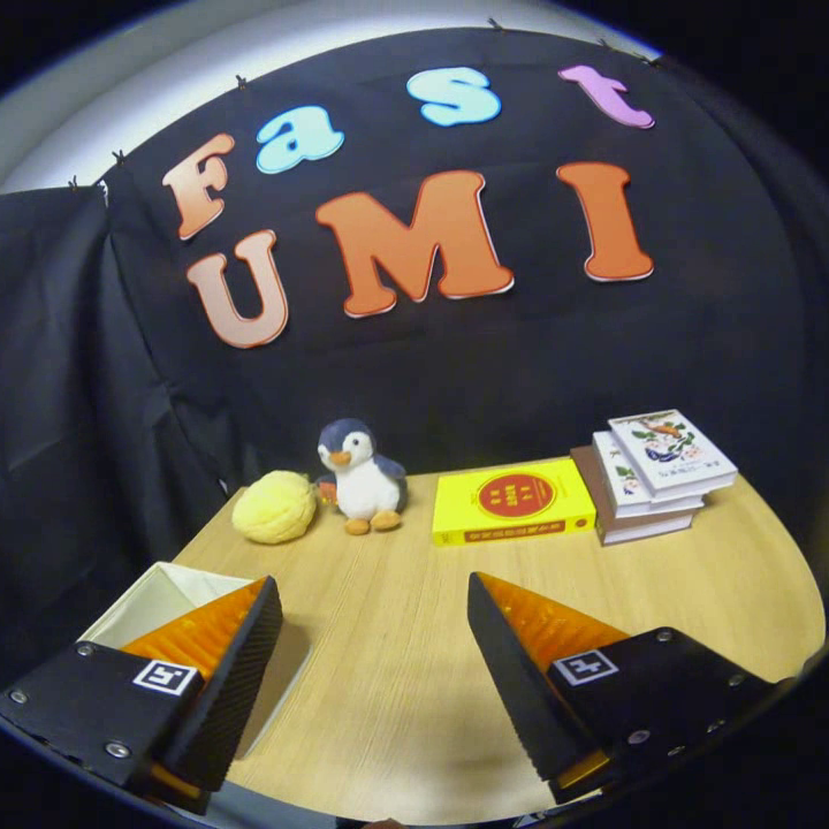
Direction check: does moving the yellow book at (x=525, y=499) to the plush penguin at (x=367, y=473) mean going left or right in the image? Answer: Left
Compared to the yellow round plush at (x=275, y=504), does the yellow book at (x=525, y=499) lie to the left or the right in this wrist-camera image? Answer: Right
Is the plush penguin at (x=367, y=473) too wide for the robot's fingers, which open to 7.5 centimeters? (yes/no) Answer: Yes
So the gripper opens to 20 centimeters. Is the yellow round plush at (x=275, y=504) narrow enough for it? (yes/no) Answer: Yes
